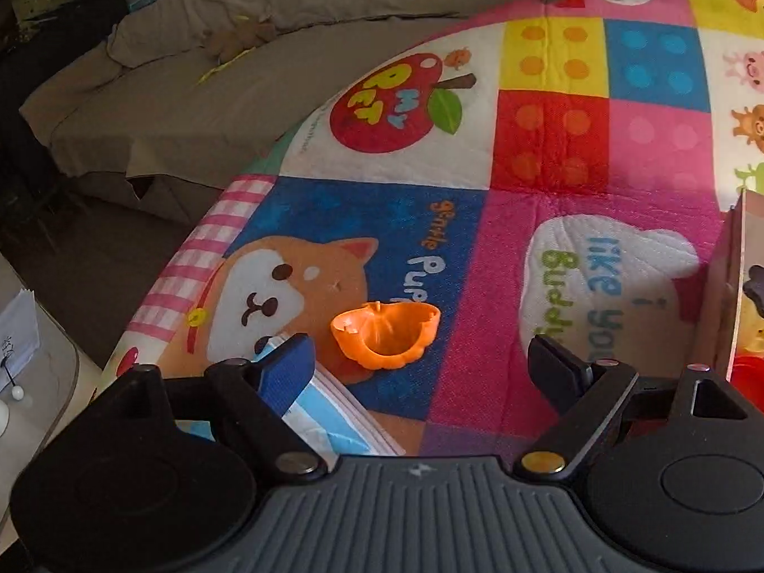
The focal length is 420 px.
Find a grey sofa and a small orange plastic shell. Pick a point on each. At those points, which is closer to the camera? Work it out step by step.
Grey sofa: at (303, 46), depth ~ 100.9 cm
Small orange plastic shell: at (385, 335), depth ~ 22.6 cm
Compare the depths: 22.6 < 100.9
Closer: small orange plastic shell
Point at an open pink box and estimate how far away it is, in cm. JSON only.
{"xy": [735, 287], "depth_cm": 15.4}
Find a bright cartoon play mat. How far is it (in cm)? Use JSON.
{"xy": [550, 153], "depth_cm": 32.6}
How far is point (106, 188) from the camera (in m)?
1.317
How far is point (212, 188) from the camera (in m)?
0.906
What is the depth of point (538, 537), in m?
0.040
